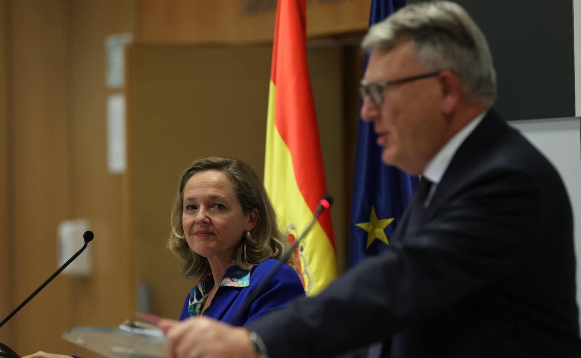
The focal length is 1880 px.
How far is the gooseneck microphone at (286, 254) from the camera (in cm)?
343.3
